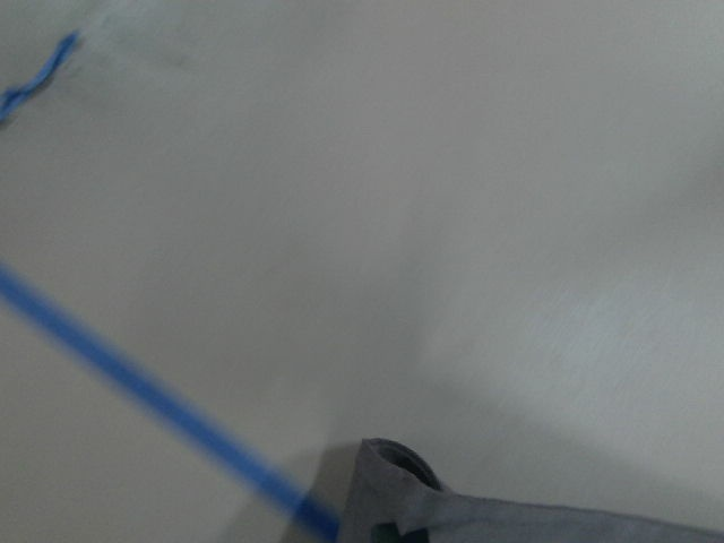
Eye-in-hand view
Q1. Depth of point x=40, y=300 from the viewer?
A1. approximately 8.1 inches

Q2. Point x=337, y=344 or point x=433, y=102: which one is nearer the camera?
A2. point x=337, y=344

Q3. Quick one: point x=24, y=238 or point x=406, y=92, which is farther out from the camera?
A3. point x=406, y=92

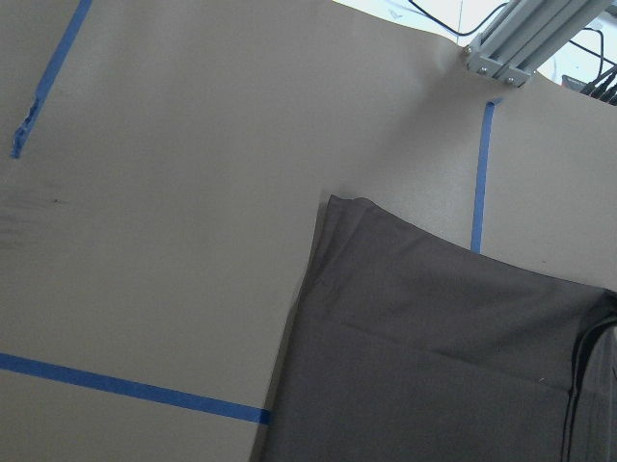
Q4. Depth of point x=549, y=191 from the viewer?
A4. approximately 18.0 inches

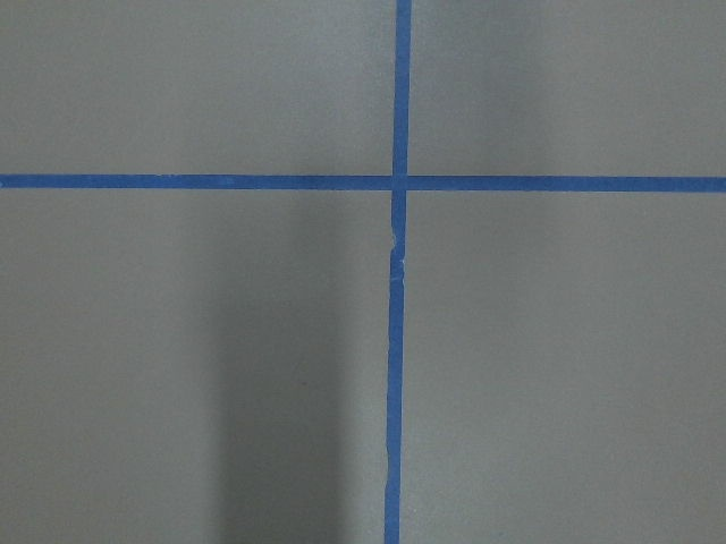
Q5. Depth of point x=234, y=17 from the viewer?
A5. approximately 14.5 inches

